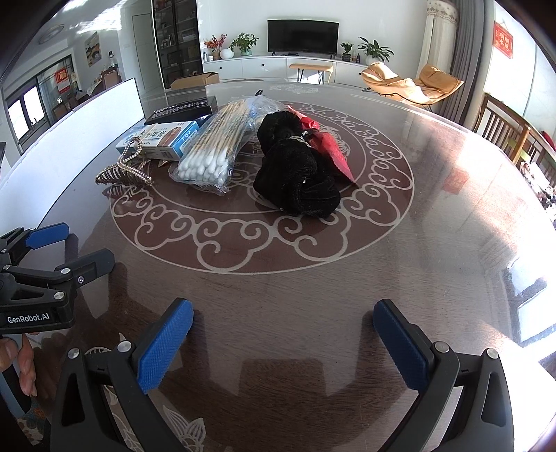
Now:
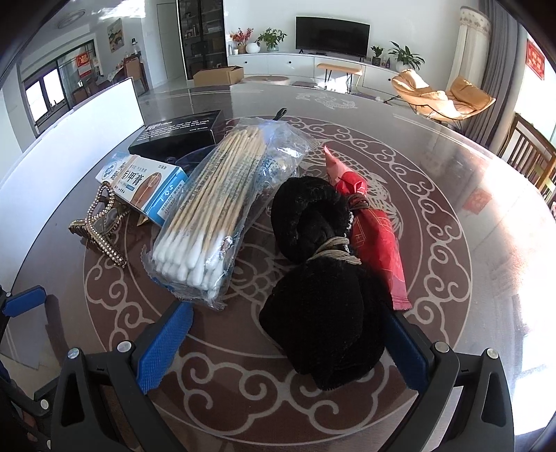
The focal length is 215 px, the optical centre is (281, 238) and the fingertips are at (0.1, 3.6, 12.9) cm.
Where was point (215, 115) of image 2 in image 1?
[211, 98]
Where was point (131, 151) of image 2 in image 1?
[148, 124]
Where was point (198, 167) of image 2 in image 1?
[206, 122]
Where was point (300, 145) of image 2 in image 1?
[272, 107]
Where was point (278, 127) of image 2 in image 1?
[257, 98]
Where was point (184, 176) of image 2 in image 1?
[197, 126]
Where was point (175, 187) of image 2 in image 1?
[191, 133]
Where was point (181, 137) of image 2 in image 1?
[187, 112]
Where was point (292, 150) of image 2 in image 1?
[267, 109]
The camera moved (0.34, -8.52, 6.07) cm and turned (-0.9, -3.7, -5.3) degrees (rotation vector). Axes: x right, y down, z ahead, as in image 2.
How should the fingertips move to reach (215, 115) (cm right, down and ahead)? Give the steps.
Match in image 1: (211, 98)
Lens distortion: too large to triangulate
Depth ≈ 19.3 cm
Right of the camera ≈ -7.0 cm
Down from the camera ≈ -13.0 cm
Offset = (right, down, depth) - fingertips = (-7.0, -13.0, 19.3) - (0.1, 3.6, 12.9) = (-7.1, -16.6, 6.4) cm
Between the fingers? no
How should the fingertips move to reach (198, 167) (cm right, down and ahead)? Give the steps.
Match in image 1: (206, 122)
Lens distortion: too large to triangulate
Depth ≈ 14.1 cm
Right of the camera ≈ -6.1 cm
Down from the camera ≈ -5.2 cm
Offset = (right, down, depth) - fingertips = (-6.1, -5.2, 14.1) - (0.1, 3.6, 12.9) = (-6.2, -8.8, 1.2) cm
Between the fingers? no
